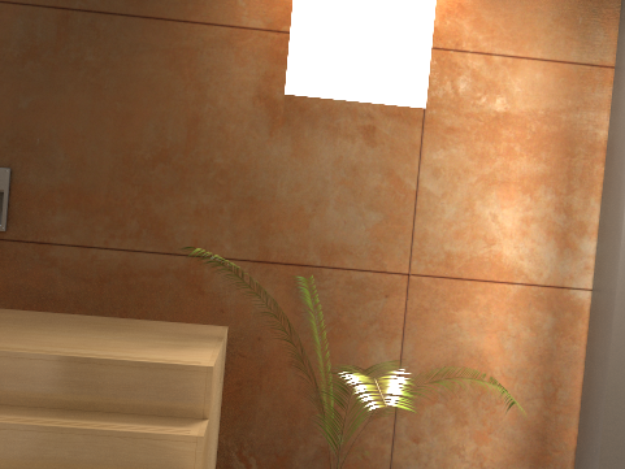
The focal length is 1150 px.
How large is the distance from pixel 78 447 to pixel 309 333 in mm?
1465

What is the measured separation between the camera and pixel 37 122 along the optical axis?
4853 mm

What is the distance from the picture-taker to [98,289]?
4899mm

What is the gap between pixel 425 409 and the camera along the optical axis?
4958 millimetres

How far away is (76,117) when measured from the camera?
15.9ft

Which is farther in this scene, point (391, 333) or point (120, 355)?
point (391, 333)

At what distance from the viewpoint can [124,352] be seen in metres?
4.05

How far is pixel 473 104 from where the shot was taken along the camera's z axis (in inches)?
193

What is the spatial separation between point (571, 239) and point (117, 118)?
1.99 meters

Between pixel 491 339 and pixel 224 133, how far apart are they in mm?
1446

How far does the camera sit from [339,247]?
4.91 meters

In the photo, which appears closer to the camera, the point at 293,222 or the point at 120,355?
the point at 120,355

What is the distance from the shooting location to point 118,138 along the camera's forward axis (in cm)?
486

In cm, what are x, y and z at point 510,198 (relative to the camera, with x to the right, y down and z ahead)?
(85, -16, 492)

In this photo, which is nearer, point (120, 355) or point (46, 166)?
point (120, 355)

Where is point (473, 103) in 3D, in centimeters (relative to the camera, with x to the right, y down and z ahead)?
(69, -56, 489)

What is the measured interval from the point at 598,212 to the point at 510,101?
24.3 inches

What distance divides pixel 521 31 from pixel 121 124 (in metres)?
1.73

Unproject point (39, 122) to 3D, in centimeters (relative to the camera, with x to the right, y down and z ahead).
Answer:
(-112, -46, 486)

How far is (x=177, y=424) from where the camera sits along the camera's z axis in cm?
382

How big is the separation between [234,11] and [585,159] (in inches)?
63.9
